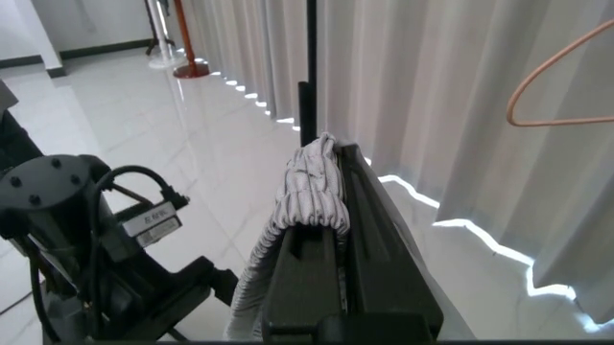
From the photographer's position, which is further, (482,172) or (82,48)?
(82,48)

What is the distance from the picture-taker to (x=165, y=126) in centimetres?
221.3

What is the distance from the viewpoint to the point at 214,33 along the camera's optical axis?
2690mm

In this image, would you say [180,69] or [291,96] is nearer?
[291,96]

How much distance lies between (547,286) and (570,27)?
838 millimetres

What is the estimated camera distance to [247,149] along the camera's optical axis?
1.910 meters

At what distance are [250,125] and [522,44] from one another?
1.591m

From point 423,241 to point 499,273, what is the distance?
0.285 metres

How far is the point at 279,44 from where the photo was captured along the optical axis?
6.236 ft

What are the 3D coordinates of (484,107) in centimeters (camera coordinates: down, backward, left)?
(-22.7, -108.1, -62.5)

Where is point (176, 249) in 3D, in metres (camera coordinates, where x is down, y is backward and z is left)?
(0.326, -1.319, 0.546)

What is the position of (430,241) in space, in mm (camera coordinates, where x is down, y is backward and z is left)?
(287, -1286, -518)

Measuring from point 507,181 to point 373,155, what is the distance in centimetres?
60.4

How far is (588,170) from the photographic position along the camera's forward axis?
0.919 metres

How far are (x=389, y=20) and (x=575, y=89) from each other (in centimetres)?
67.4

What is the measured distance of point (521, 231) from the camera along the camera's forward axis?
1149 millimetres

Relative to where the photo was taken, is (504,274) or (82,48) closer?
(504,274)

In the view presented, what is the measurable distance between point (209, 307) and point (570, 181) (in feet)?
4.133

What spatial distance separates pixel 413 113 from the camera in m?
1.387

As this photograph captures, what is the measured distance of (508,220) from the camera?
45.72 inches

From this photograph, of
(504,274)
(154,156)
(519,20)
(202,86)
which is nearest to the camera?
(519,20)

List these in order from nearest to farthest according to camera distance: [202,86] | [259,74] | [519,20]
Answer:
[519,20] < [259,74] < [202,86]

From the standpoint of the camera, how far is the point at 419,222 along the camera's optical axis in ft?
4.500
